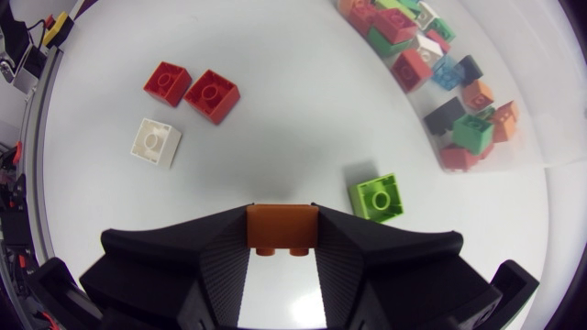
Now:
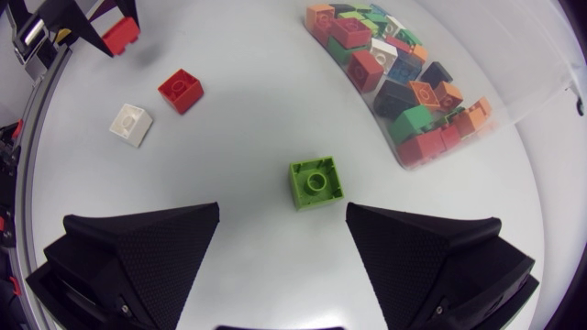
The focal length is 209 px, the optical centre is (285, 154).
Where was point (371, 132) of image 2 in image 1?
[418, 137]
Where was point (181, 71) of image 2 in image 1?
[209, 72]
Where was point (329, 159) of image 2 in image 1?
[391, 177]
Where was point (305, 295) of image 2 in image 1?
hidden
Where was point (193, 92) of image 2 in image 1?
[229, 99]
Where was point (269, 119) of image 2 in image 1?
[320, 128]
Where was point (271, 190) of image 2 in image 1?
[330, 207]
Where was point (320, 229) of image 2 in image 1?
hidden
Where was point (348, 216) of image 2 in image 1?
hidden
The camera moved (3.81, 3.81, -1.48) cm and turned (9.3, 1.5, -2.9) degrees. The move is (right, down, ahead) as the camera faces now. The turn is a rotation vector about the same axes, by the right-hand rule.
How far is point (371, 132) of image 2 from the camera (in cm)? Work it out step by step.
Same point in image 1: (418, 137)
Lens distortion: too large to triangulate
Estimated depth: about 18.4 cm
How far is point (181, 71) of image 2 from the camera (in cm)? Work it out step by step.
Same point in image 1: (209, 72)
Lens distortion: too large to triangulate
Estimated depth: about 17.3 cm
